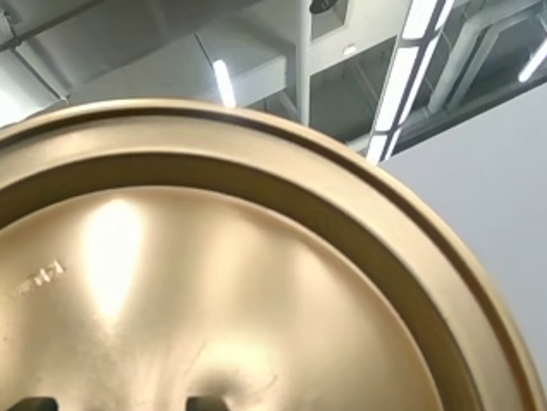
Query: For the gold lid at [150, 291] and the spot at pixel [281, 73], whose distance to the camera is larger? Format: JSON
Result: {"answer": "spot at pixel [281, 73]"}
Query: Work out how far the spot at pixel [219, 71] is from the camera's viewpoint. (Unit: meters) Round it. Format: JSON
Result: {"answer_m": 3.1}
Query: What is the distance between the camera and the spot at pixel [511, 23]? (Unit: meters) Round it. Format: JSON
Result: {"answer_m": 4.2}
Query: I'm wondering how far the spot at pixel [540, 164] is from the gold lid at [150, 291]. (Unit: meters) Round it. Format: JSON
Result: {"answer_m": 0.3}
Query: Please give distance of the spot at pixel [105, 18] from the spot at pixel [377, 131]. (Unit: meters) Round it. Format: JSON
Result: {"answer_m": 2.1}
